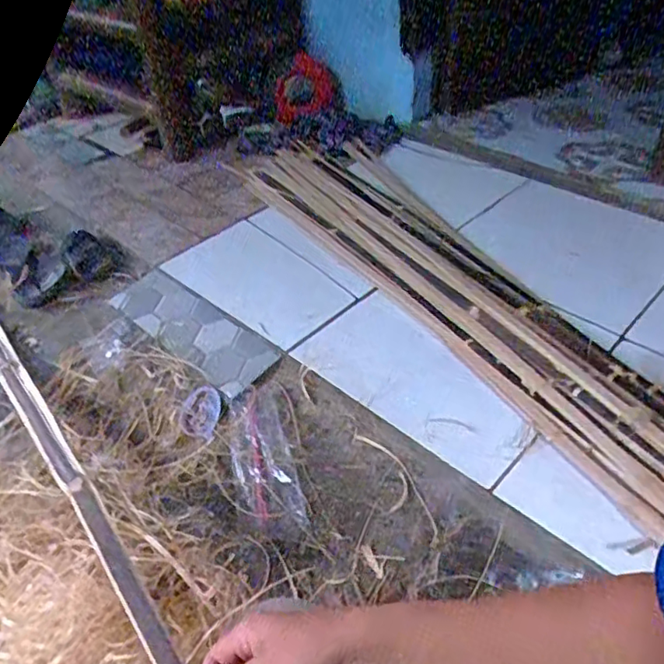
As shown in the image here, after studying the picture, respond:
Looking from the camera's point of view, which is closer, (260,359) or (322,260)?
(260,359)

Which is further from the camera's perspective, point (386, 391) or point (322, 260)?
point (322, 260)

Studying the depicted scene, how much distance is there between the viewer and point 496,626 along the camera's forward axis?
423mm

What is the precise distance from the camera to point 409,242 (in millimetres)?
1139

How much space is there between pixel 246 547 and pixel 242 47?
1165 mm

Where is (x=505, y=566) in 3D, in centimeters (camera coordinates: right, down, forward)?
(21.6, 29.1, 71.6)

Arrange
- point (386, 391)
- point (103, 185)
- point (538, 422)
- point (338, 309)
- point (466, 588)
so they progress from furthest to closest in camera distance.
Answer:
1. point (103, 185)
2. point (338, 309)
3. point (386, 391)
4. point (538, 422)
5. point (466, 588)

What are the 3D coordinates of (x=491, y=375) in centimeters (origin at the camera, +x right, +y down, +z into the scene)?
(24.5, 6.6, 88.2)

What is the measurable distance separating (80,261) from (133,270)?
0.113 metres

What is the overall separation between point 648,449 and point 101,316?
936 mm

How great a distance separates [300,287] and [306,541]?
510 millimetres

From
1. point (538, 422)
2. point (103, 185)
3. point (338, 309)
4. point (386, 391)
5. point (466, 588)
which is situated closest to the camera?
point (466, 588)

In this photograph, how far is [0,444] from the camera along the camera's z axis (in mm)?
903

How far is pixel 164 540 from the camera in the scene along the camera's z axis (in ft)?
2.523

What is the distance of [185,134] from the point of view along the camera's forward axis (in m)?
1.534

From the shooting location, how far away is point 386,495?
0.802 meters

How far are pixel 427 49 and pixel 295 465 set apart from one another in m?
0.899

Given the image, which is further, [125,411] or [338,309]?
[338,309]

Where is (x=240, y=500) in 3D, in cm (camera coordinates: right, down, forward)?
(-12.9, 23.8, 81.4)

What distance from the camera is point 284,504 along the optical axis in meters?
0.803

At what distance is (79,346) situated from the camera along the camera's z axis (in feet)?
3.403

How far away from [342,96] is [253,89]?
0.237 metres

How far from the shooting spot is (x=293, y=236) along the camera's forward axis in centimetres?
120.2
